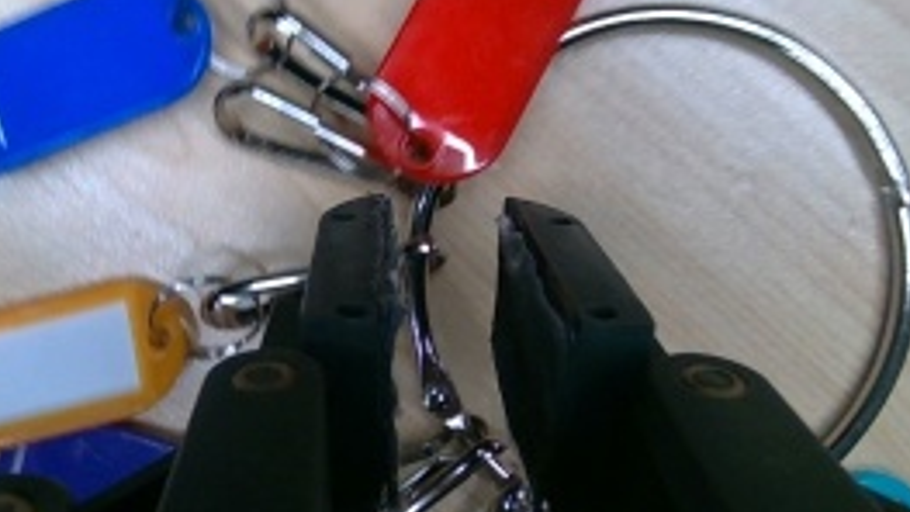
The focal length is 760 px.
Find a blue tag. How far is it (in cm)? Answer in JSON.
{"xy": [57, 70], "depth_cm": 11.3}
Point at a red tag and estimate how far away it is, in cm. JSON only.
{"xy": [482, 29], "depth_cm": 11.2}
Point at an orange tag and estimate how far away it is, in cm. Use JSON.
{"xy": [29, 368], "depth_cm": 12.0}
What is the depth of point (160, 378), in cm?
12.1
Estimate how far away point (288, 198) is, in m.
0.12
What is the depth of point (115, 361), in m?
0.12
